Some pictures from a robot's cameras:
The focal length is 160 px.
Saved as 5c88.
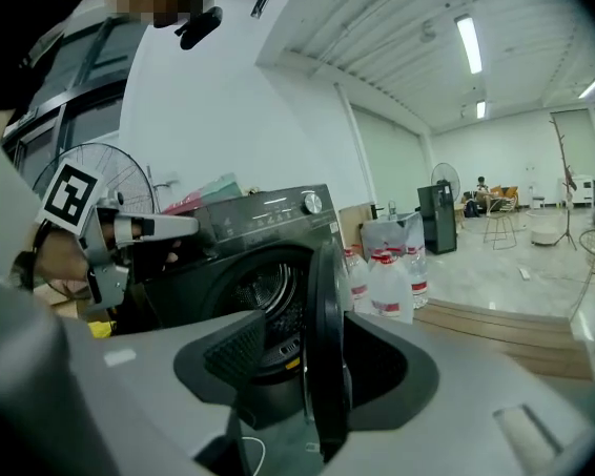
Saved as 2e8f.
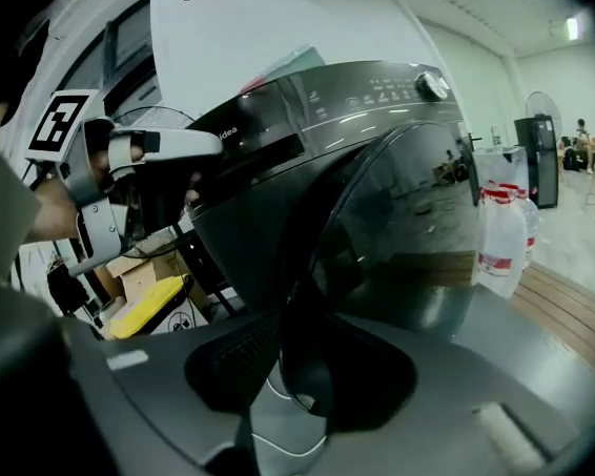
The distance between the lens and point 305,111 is 18 centimetres.
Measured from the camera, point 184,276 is 61 centimetres away.
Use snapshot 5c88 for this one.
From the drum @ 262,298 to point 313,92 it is 204 centimetres.
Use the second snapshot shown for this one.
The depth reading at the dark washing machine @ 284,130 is 19 centimetres.
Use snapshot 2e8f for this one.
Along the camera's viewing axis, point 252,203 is 21 centimetres out.
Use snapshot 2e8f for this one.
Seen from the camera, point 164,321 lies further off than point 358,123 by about 29 centimetres.
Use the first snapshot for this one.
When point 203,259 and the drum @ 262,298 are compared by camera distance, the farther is the drum @ 262,298.
